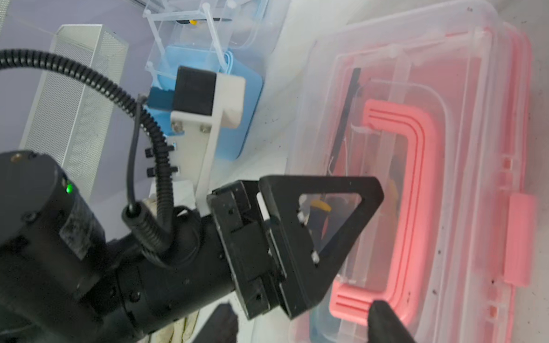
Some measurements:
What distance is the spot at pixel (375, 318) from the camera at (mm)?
89

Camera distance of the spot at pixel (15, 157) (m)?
0.158

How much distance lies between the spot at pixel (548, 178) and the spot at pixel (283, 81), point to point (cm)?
34.1

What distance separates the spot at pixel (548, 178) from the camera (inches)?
9.0

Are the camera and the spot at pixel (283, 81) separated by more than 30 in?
No.

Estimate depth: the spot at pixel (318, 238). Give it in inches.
7.9

